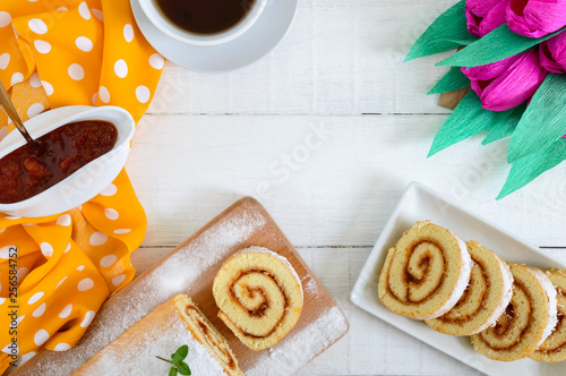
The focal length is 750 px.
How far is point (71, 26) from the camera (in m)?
0.546
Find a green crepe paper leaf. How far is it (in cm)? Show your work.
Location: (465, 122)
Edge pixels: (428, 153), (512, 110)
Apparent size = sqrt((512 - 428)**2 + (153 - 110)**2) = 94 px
Actual size ~ 7.0 cm
Depth = focal length * actual size / apparent size = 750 * 7.0 / 94 = 55.9 cm
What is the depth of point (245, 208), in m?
0.563
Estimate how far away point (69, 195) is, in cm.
50.1
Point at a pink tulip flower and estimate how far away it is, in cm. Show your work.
Location: (507, 80)
Edge pixels: (474, 91), (546, 70)
Apparent size = sqrt((546 - 474)**2 + (91 - 70)**2) = 75 px
Actual size ~ 5.2 cm
Depth = focal length * actual size / apparent size = 750 * 5.2 / 75 = 52.0 cm
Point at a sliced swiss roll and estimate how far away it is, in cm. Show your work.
Location: (258, 297)
Edge pixels: (248, 248), (268, 347)
Apparent size = sqrt((268 - 248)**2 + (347 - 248)**2) = 101 px
Actual size ~ 7.4 cm
Depth = focal length * actual size / apparent size = 750 * 7.4 / 101 = 55.0 cm
